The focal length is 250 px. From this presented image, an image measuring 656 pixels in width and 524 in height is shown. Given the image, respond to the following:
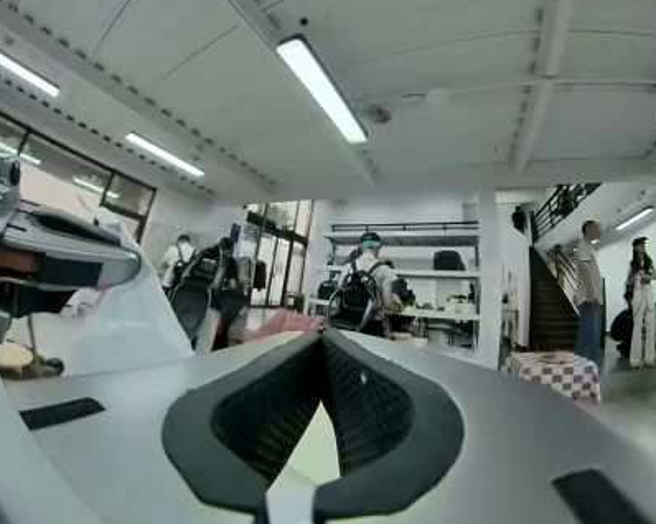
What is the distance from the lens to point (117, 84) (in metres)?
1.77

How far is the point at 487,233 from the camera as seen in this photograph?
2543 mm

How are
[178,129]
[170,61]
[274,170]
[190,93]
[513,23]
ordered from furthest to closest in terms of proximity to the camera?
[274,170] > [178,129] > [190,93] > [170,61] > [513,23]

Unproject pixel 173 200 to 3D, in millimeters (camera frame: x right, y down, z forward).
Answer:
(-3177, -1169, 4488)

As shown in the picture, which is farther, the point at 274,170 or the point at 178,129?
the point at 274,170

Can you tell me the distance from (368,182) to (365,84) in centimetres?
177.2

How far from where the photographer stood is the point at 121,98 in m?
1.88

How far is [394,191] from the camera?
333.7cm

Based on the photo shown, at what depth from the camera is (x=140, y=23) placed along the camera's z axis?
1.12 metres

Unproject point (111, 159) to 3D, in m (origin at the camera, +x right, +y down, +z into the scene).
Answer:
(-3.881, -1.655, 3.295)

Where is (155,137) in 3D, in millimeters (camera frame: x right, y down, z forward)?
(-2586, -1749, 2920)

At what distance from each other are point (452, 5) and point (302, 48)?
102.5cm

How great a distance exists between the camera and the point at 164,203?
4.34 m

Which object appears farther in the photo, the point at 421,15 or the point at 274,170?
the point at 274,170

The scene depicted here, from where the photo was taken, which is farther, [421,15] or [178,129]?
[178,129]

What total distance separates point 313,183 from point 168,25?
2.98 m

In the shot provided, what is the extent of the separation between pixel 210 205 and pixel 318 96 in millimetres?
4447

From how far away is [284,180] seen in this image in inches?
160.26

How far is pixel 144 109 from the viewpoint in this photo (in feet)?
7.01

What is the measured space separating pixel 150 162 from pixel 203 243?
6.725ft

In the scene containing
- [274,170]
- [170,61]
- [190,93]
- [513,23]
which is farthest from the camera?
[274,170]

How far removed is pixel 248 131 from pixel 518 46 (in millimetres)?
2850

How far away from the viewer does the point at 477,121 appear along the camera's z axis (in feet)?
6.55
